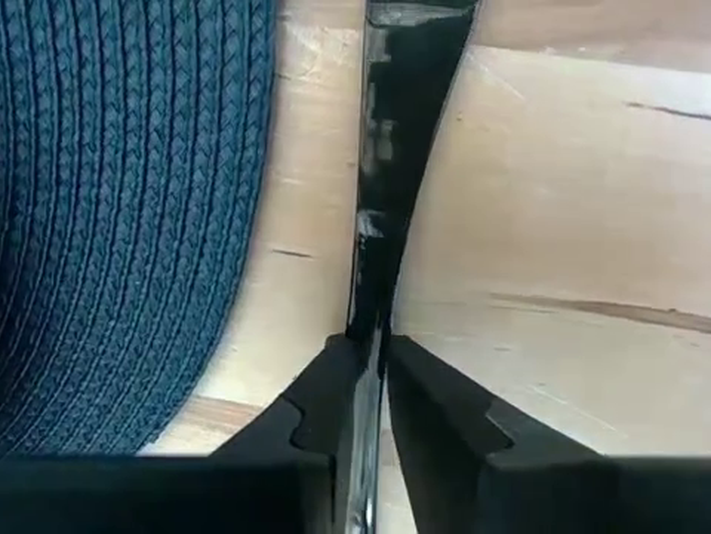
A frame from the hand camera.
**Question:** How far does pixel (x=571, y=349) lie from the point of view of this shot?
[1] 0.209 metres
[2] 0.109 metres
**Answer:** 2

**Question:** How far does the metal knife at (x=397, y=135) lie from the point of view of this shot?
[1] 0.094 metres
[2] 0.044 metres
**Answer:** 1

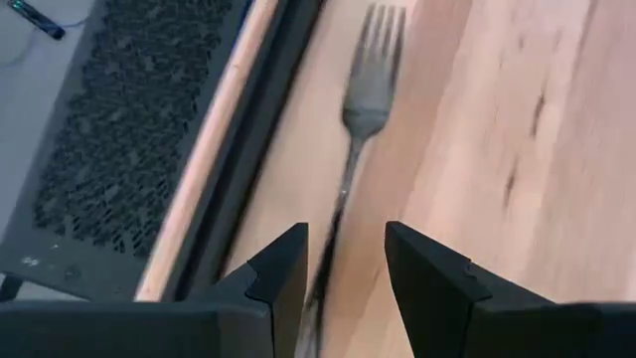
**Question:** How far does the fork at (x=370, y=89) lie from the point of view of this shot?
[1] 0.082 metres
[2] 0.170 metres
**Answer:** 2

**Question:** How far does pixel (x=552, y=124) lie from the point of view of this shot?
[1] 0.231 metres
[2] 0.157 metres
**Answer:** 2

